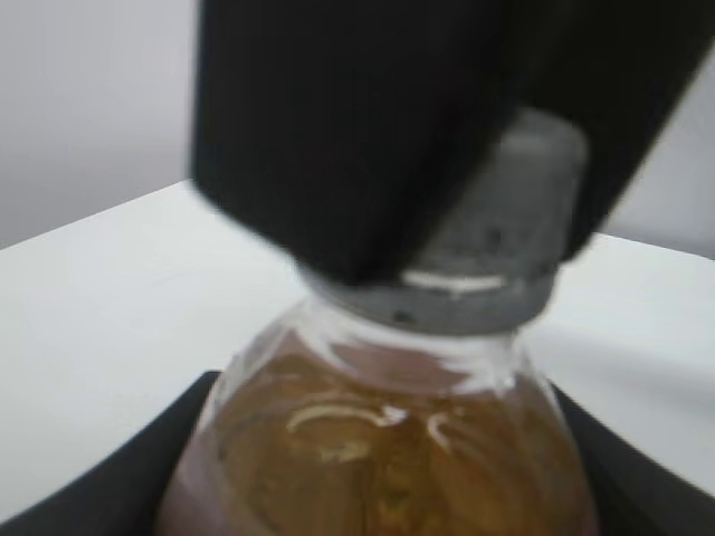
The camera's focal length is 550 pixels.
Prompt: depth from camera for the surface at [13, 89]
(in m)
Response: I'd estimate 0.544 m.

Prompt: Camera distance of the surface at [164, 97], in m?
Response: I'd estimate 0.711 m.

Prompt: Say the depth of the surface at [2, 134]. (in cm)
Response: I'd say 54.6 cm.

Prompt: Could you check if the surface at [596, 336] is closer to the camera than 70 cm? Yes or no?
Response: Yes.

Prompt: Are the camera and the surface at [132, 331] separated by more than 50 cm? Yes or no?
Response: No.

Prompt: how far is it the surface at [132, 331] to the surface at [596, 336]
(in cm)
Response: About 34.1 cm, straight-line.

